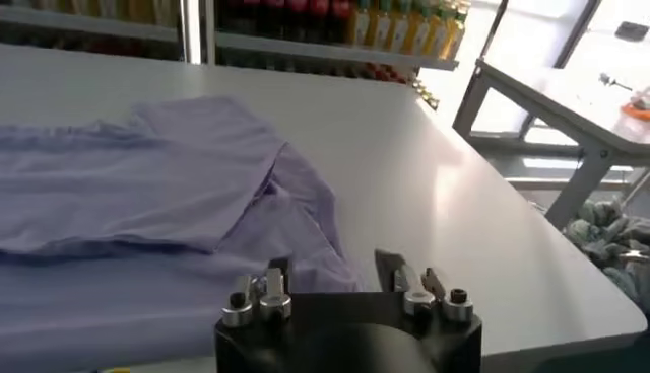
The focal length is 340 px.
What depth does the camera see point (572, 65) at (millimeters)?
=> 2117 mm
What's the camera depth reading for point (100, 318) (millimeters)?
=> 214 mm
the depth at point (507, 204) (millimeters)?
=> 417 mm
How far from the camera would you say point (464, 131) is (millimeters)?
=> 1240 mm
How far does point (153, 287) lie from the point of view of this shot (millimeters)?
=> 242 mm
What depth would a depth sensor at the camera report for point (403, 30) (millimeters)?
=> 1161 mm
